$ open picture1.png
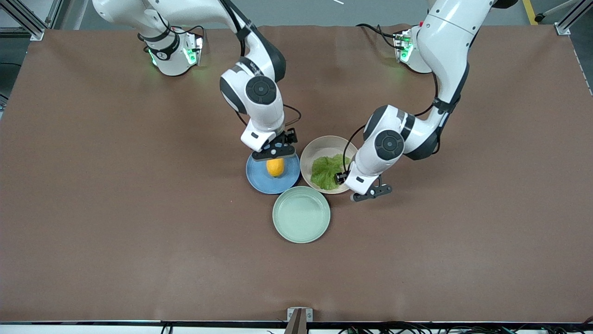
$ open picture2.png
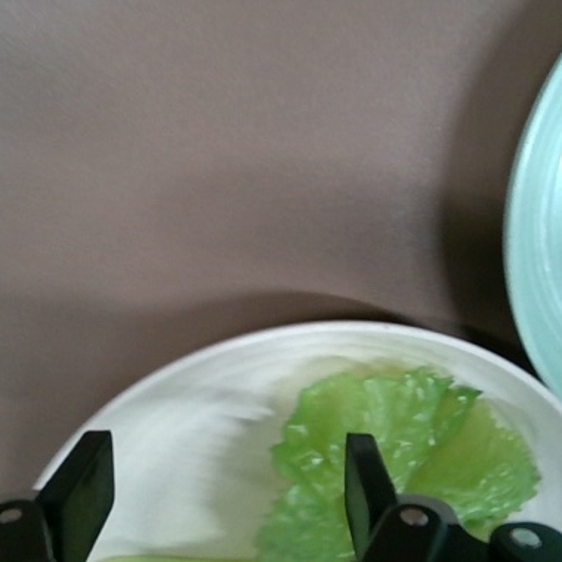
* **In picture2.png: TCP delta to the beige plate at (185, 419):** 1.7 cm left, 0.5 cm up, 3.5 cm forward
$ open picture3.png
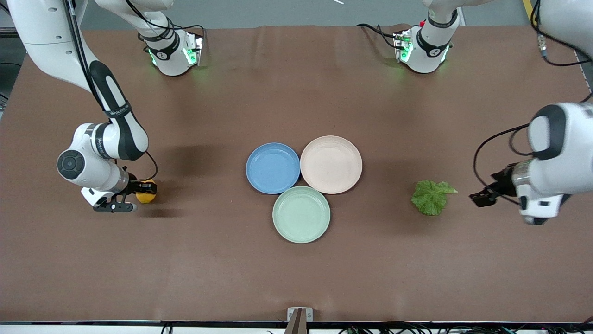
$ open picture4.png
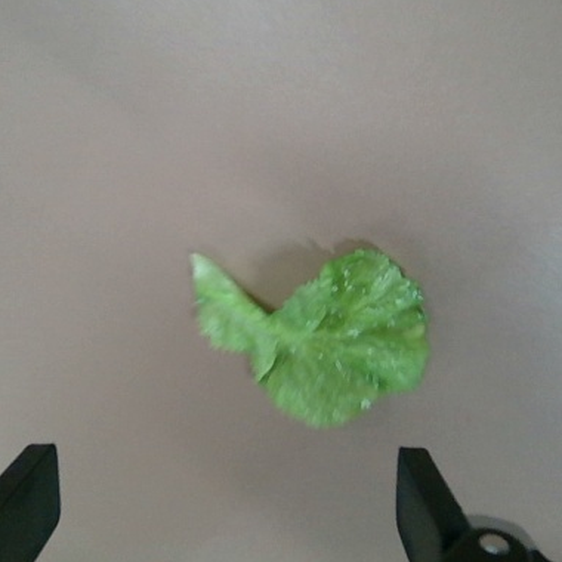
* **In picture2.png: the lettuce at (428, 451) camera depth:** 19.9 cm
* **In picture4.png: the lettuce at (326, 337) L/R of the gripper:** Right
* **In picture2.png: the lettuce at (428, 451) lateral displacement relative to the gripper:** 6.7 cm right
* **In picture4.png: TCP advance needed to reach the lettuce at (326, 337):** 21.3 cm
